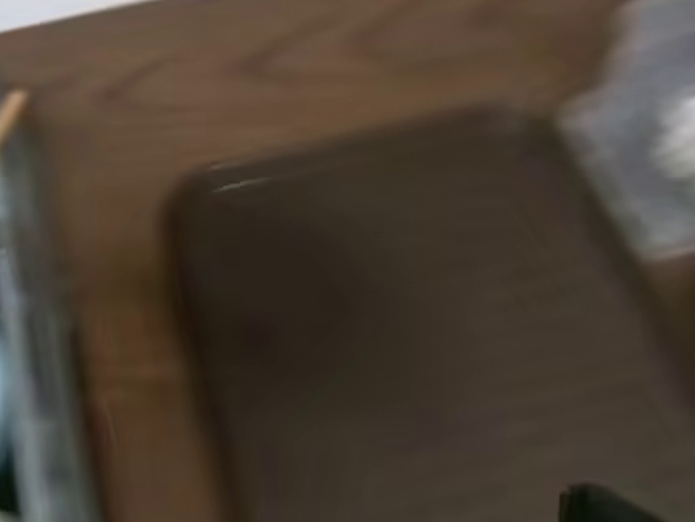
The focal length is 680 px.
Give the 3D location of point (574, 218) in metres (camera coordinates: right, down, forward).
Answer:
(0.153, -0.029, 0.495)

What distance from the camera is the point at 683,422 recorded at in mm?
430

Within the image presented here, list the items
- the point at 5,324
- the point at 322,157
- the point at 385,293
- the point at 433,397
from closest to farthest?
the point at 5,324
the point at 433,397
the point at 385,293
the point at 322,157

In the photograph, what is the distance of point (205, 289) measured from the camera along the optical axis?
445 mm

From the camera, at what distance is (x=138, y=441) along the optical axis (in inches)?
15.50

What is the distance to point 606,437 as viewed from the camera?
1.381 ft

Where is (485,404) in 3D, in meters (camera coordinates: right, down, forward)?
(0.081, 0.087, 0.425)

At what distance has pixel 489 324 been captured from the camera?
450 mm

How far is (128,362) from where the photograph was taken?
1.370 feet

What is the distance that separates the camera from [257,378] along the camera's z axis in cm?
41.8

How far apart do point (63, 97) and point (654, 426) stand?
476 millimetres

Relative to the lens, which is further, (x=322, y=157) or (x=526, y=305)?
(x=322, y=157)

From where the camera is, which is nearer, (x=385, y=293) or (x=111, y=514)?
(x=111, y=514)

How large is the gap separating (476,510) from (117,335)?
24.3cm

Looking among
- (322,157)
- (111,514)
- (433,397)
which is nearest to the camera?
(111,514)

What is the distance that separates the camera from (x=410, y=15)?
0.586 meters

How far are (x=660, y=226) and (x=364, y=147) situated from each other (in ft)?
0.681

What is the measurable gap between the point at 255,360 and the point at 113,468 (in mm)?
109

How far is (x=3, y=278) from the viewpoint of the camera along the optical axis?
33.4 centimetres

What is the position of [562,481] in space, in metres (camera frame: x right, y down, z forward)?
(0.121, 0.127, 0.406)

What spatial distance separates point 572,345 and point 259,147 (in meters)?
0.255

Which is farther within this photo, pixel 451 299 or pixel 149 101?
pixel 149 101

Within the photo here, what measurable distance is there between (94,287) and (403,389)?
215mm
